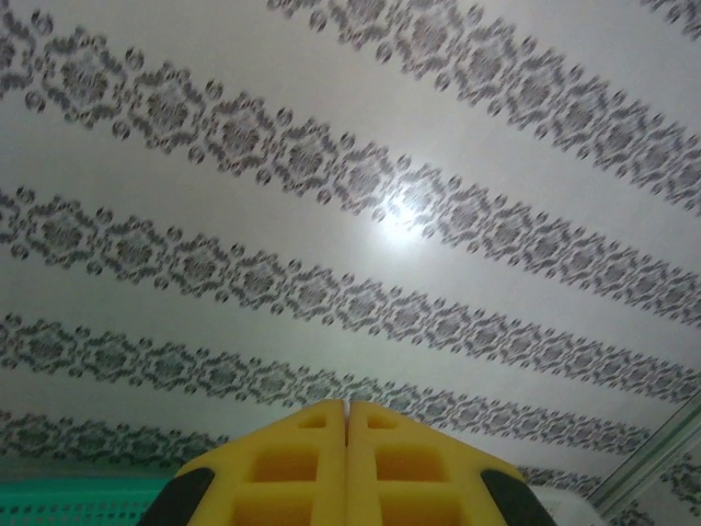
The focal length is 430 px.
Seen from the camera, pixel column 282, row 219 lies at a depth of 16.2 in.
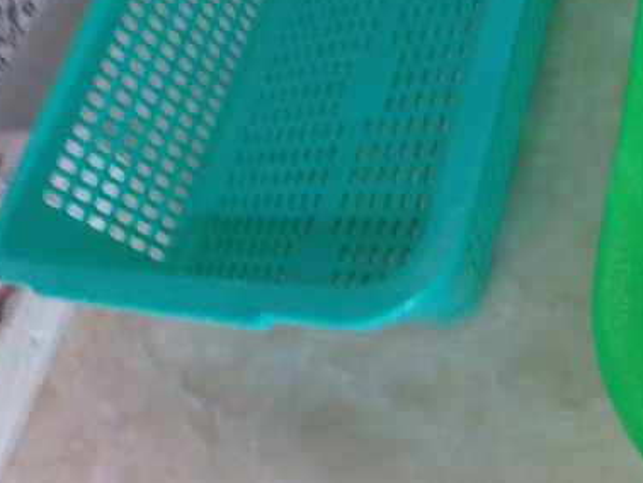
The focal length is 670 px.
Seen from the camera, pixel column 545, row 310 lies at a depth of 11.0 in.
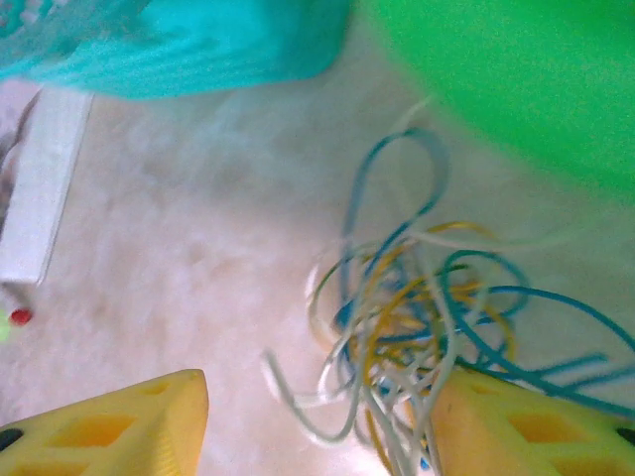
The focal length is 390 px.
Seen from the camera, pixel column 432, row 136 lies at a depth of 6.1 in.
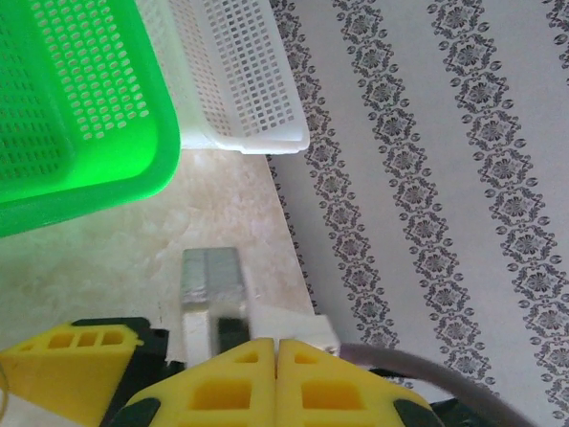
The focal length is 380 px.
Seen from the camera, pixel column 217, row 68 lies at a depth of 22.5 in.
